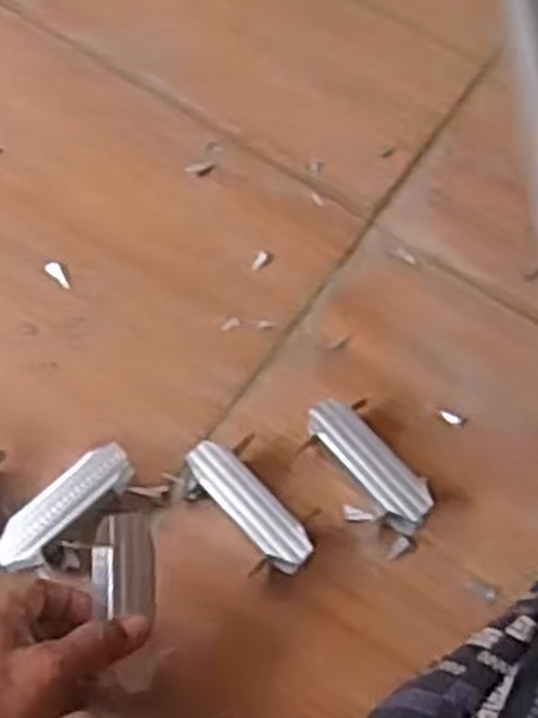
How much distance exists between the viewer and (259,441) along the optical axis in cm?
68.8

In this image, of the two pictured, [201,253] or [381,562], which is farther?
[201,253]

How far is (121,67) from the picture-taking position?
811 mm

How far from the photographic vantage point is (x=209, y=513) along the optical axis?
2.229 ft

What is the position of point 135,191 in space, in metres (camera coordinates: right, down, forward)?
(-0.103, -0.129, 0.772)

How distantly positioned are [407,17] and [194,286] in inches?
11.71

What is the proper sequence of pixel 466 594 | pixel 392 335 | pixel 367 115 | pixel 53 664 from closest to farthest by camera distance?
1. pixel 53 664
2. pixel 466 594
3. pixel 392 335
4. pixel 367 115

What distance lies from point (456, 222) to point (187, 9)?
291 mm

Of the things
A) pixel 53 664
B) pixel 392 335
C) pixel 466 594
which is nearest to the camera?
pixel 53 664

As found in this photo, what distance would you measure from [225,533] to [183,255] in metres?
0.212

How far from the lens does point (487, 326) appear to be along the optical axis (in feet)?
2.414

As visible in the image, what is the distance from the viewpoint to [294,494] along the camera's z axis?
685mm

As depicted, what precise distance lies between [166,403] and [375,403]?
0.146m

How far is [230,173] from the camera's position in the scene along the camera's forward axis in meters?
0.780

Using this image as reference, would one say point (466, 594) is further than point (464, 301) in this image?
No

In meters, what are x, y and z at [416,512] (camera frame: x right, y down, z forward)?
(0.094, 0.098, 0.653)

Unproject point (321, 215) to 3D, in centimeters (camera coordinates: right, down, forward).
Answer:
(3.9, -10.9, 77.1)

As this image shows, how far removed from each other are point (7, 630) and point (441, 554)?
0.284 meters

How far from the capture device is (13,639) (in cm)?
54.8

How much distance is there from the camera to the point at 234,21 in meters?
0.839

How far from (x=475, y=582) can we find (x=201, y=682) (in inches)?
7.33

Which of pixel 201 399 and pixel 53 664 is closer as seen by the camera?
pixel 53 664

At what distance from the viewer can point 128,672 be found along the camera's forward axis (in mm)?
577
